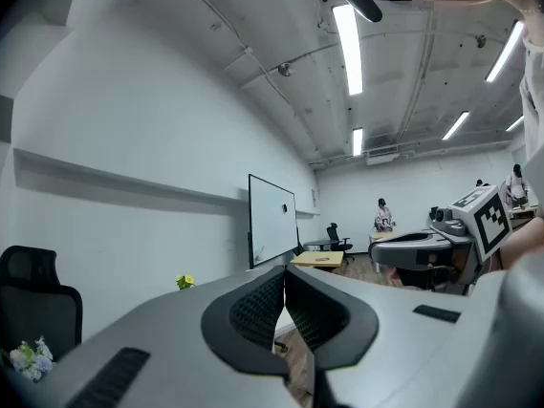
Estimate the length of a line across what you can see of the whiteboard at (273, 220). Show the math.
Real size ≈ 92.2 cm
Opposite edges: (273, 183), (273, 258)
Apparent size = 258 - 183 = 75 px
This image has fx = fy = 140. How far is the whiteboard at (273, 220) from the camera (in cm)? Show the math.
Distance = focal length × real size / apparent size = 140 × 92.2 / 75 = 172.1 cm
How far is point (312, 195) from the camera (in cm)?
451.4
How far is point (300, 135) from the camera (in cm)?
332.2
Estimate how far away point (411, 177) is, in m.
4.052
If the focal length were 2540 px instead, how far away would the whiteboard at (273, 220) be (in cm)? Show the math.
Distance = focal length × real size / apparent size = 2540 × 92.2 / 75 = 3122.5 cm
